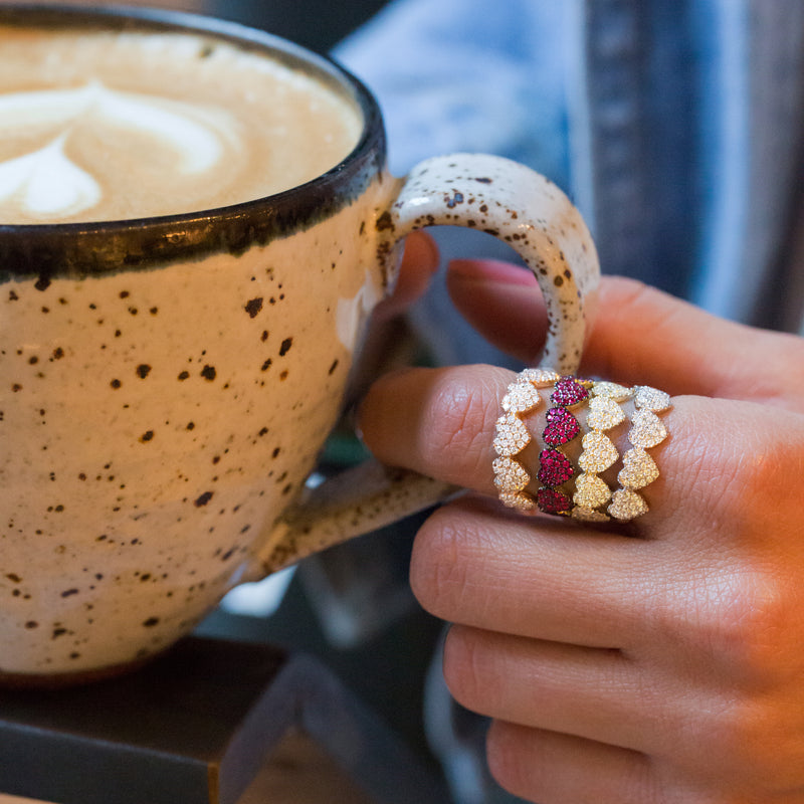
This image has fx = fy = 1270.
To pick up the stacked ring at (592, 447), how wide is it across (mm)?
Something like 26 mm.

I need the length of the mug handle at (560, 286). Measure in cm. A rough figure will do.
My estimate is 8 cm.

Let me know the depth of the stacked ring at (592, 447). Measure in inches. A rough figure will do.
8 in or so.

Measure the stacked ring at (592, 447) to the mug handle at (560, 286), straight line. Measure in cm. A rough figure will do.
They're about 3 cm apart.

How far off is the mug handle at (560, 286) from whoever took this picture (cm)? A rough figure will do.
It's roughly 20 cm from the lens.

